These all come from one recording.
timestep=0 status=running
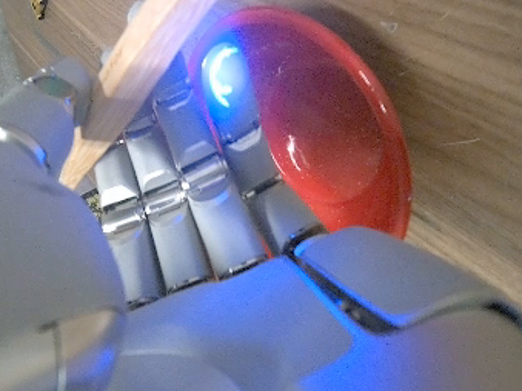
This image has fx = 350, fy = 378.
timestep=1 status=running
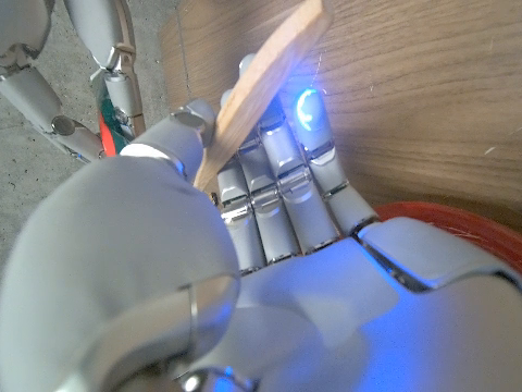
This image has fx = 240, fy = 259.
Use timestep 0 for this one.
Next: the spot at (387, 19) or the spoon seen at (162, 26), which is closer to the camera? The spoon seen at (162, 26)
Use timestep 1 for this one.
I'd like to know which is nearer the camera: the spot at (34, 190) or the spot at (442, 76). The spot at (442, 76)
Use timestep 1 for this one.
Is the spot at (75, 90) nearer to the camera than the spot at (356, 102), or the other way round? The spot at (356, 102)
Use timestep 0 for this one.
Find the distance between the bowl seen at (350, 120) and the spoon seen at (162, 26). 146 mm
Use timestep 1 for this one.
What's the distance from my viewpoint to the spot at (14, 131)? 640 mm
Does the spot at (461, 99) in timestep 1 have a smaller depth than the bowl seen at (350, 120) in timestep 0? Yes
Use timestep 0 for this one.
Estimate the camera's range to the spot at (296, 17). 160 mm
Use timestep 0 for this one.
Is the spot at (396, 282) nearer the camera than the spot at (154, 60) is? Yes
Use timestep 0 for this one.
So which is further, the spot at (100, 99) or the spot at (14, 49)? The spot at (14, 49)
